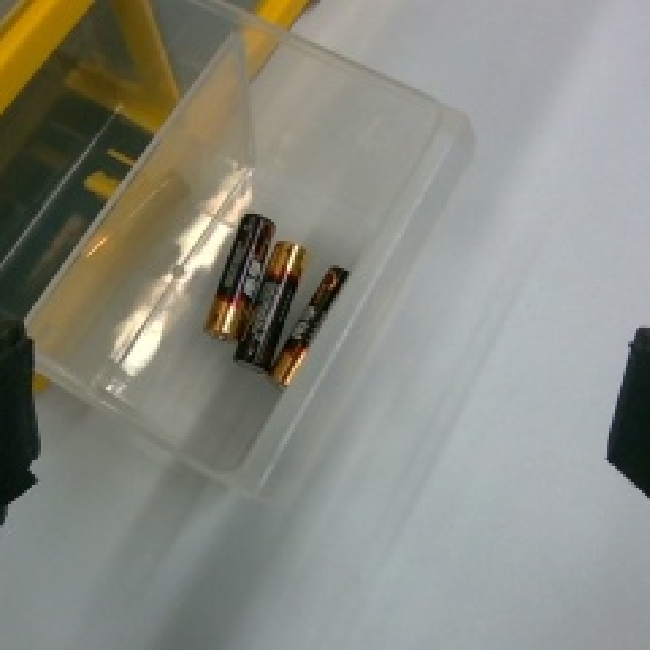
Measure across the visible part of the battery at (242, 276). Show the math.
Actual span ~ 4.9 cm
Endpoints: (222, 336), (263, 219)
Span in the image = sqrt((263 - 222)**2 + (336 - 219)**2) = 124 px
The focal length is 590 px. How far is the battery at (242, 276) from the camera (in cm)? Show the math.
Depth = focal length * actual span / span in the image = 590 * 4.9 / 124 = 23.3 cm
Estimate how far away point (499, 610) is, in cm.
21.1
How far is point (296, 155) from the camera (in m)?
0.224
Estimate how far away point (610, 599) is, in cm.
20.9
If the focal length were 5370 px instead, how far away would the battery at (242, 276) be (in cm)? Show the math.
Depth = focal length * actual span / span in the image = 5370 * 4.9 / 124 = 212.2 cm
